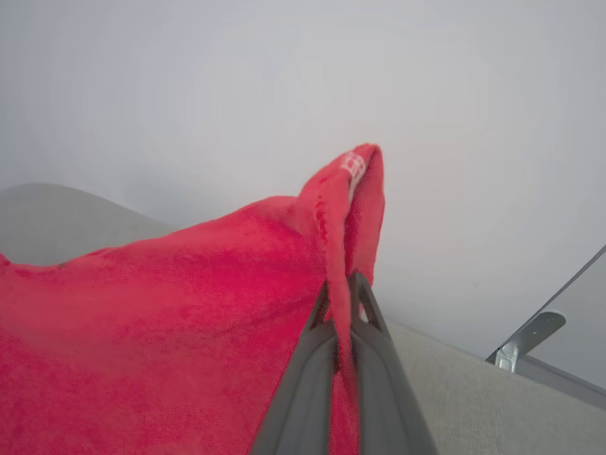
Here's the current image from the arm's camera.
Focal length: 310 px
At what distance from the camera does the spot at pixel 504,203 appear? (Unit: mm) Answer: 356 mm
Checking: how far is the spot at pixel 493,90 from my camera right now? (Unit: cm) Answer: 29.4 cm
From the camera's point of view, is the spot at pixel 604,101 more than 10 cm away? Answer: yes
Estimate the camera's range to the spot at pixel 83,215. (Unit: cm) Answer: 58.2 cm
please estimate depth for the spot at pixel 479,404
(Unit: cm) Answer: 26.5 cm
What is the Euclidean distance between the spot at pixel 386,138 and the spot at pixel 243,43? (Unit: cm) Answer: 20.8 cm
